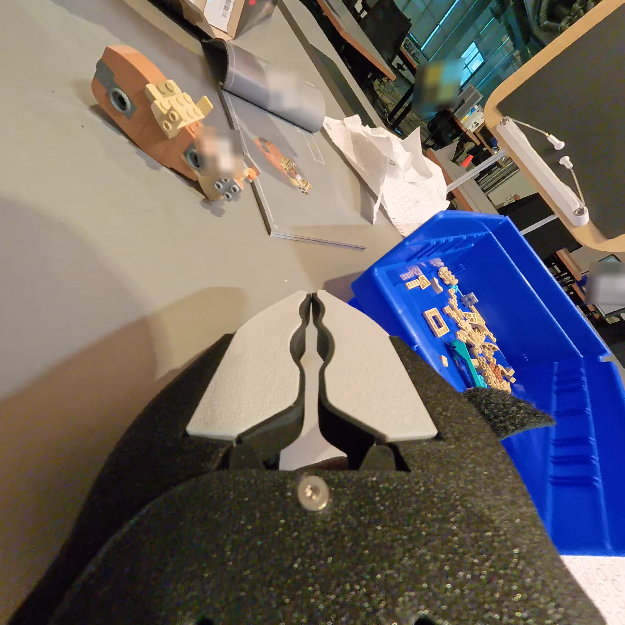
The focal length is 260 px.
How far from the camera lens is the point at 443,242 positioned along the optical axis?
0.23 metres

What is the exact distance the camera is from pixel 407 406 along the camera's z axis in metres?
0.07

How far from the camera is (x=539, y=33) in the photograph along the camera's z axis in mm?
4602

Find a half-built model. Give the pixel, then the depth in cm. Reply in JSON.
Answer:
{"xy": [142, 111], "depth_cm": 16.4}

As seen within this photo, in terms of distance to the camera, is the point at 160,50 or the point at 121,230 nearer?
the point at 121,230

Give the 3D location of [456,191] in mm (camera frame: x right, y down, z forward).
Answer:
(796, -670, 1452)

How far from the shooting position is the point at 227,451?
0.06 meters

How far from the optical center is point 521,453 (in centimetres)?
22.8

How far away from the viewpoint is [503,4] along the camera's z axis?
4.60 metres

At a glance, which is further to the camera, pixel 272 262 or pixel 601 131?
pixel 601 131

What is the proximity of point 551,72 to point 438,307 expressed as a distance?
42.4 centimetres

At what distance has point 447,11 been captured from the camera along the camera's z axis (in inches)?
189.57

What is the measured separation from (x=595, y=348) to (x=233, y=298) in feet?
1.42

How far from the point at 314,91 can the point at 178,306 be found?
12.97 inches

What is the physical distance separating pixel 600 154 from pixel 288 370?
55.7 centimetres

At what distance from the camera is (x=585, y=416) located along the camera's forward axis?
23.5cm

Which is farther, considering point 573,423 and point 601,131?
point 601,131

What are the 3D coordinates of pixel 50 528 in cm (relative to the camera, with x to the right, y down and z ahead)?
(-8.8, 7.3, 8.8)
